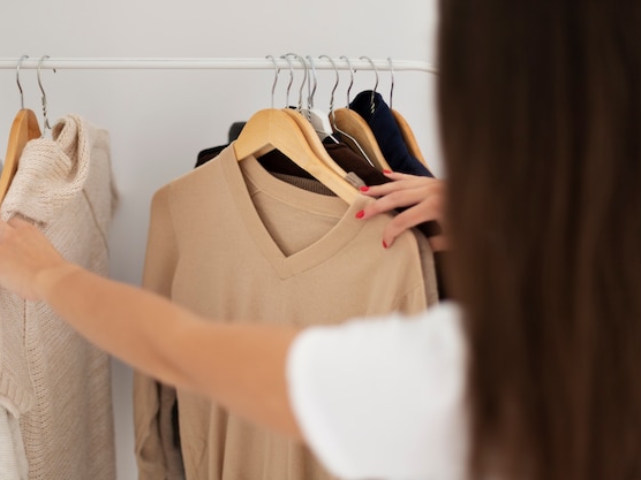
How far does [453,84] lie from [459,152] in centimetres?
5

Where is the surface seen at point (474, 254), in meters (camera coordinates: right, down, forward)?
(0.11, 0.01, 0.50)

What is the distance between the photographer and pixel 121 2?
1166 millimetres

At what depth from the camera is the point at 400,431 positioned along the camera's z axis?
0.49 meters

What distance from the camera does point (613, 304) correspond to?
0.50 meters

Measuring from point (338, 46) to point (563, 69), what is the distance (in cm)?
81

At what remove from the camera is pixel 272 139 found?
894 mm

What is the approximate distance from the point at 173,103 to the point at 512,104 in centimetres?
84

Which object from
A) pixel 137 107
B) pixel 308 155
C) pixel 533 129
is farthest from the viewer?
pixel 137 107

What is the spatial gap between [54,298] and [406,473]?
38cm

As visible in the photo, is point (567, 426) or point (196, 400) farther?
point (196, 400)

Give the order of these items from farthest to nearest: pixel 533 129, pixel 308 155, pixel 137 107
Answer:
pixel 137 107, pixel 308 155, pixel 533 129

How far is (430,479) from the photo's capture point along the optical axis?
21.8 inches

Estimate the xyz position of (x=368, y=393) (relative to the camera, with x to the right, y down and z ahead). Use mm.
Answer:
(35, 113, 494)

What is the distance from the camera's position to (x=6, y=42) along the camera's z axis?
1149 millimetres

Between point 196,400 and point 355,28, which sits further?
point 355,28

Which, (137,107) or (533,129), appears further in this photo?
(137,107)

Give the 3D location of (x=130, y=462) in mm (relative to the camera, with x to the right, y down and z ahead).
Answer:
(-368, 432, 1305)

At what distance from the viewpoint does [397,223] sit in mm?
786

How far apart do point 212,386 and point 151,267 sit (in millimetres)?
503

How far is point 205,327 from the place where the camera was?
0.55 metres

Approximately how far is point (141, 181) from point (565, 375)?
917 mm

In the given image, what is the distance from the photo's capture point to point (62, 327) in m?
0.94
